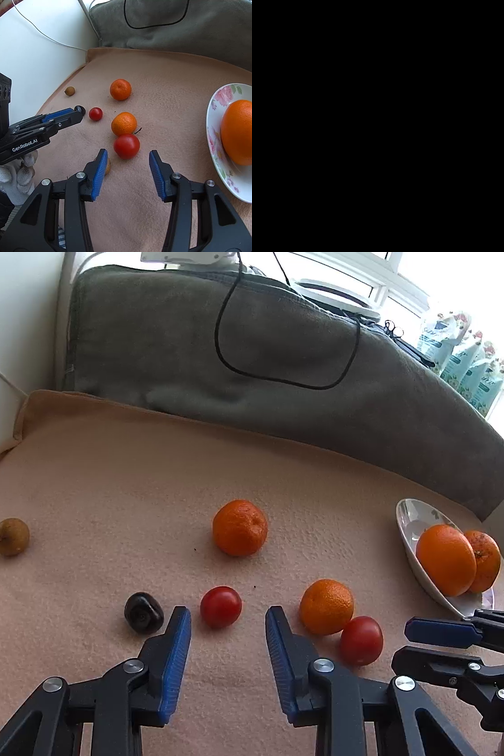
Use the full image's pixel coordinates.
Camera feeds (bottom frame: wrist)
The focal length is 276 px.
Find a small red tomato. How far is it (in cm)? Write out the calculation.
Position in the image: (220, 606)
Opposite edges: (201, 617), (240, 597)
Size in the image = √((240 − 201)² + (617 − 597)²) = 44 px
True size ≈ 2.6 cm
Distance from the camera = focal length × true size / size in the image = 276 × 2.6 / 44 = 16.3 cm
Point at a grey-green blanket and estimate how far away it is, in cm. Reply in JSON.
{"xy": [278, 349], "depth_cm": 24.2}
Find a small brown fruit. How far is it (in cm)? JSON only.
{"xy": [10, 537], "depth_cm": 14.3}
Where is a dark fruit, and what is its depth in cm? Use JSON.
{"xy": [143, 612], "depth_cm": 14.0}
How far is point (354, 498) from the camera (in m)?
0.30
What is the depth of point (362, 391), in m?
0.27
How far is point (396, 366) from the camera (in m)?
0.24
